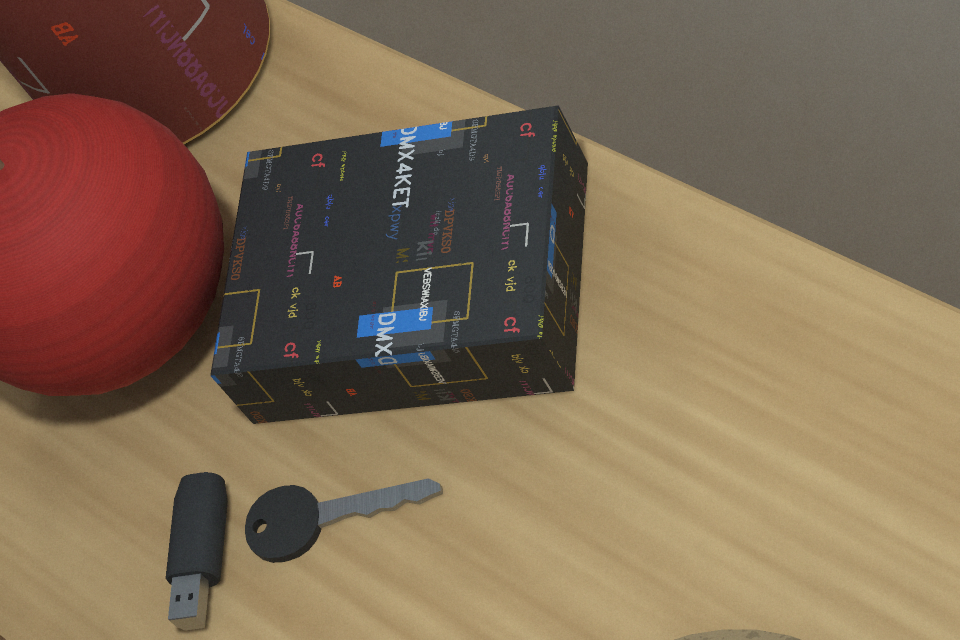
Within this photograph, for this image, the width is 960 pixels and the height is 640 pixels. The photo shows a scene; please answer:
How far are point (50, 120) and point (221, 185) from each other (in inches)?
3.07

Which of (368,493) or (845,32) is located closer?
(368,493)

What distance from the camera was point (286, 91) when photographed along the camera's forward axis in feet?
2.032

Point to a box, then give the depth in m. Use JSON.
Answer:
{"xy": [405, 269], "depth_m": 0.533}

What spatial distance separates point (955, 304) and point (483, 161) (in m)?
0.406

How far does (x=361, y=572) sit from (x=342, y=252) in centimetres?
8.3

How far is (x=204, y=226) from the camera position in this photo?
549mm

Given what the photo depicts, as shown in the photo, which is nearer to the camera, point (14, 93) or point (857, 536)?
point (857, 536)

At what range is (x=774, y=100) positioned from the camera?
0.843m

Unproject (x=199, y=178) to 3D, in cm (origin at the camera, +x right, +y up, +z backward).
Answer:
(-7.4, 3.7, -55.4)

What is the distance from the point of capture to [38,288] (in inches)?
20.66

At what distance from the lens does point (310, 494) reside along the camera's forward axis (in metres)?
0.538

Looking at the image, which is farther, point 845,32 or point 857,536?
point 845,32

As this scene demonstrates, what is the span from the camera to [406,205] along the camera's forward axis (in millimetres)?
544

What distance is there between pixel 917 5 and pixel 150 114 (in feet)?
0.887

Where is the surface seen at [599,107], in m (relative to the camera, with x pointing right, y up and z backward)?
(0.055, 0.098, -0.970)

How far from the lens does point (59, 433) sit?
1.905 ft

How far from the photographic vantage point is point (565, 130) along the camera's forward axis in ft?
1.800
